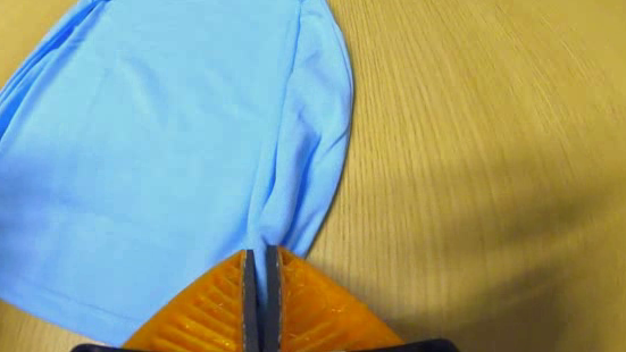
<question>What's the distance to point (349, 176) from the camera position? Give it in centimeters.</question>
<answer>18.0 centimeters</answer>
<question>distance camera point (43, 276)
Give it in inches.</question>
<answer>6.0 inches</answer>
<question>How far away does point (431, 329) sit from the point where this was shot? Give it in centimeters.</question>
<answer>13.7 centimeters</answer>
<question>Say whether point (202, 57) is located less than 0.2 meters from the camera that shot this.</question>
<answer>no</answer>
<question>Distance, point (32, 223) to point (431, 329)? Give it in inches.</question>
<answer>8.7 inches</answer>
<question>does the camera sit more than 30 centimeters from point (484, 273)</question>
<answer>no</answer>
